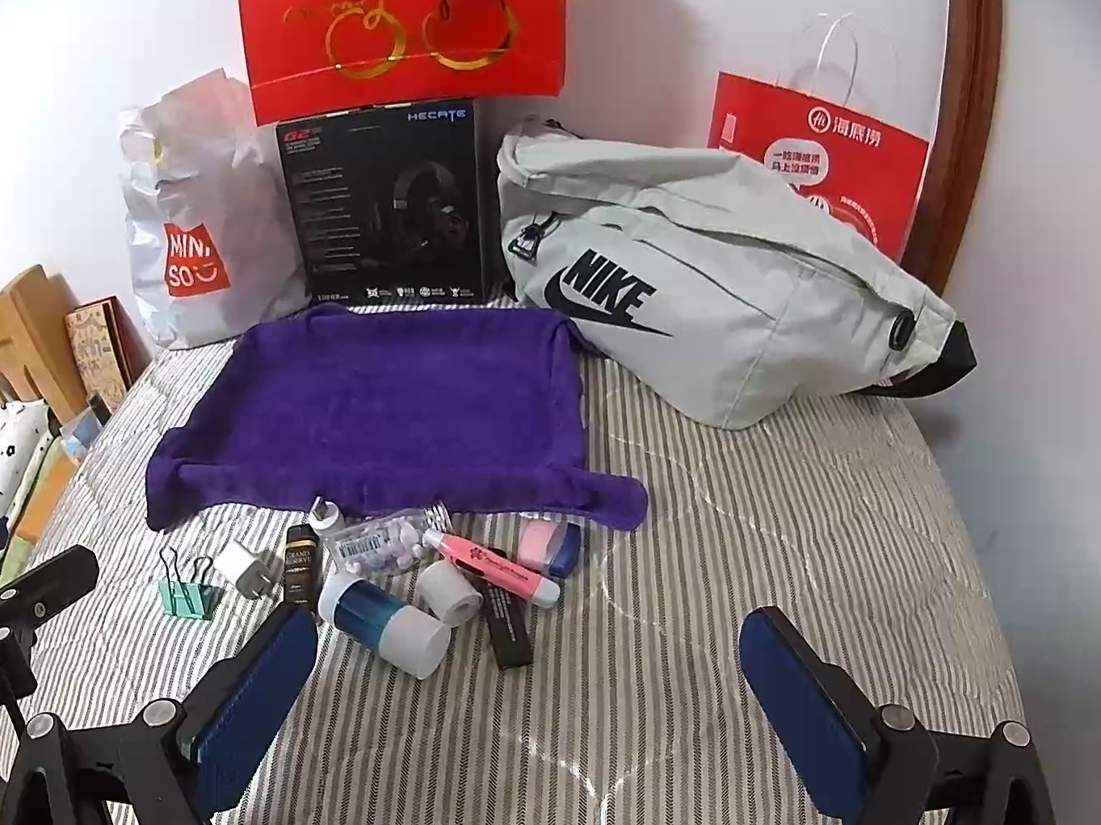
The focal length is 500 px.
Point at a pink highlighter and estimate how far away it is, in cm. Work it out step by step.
Pixel: (511, 577)
Edges: (424, 532), (557, 600)
Size in the image = √((557 - 424)² + (600 - 532)²) = 149 px
Physical size ≈ 9.1 cm
Distance = focal length × physical size / size in the image = 500 × 9.1 / 149 = 30.5 cm
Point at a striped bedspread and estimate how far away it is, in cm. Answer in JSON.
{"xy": [606, 803], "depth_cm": 21.7}
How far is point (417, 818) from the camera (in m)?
0.211
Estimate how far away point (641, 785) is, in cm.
22.3
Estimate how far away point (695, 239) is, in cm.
34.5
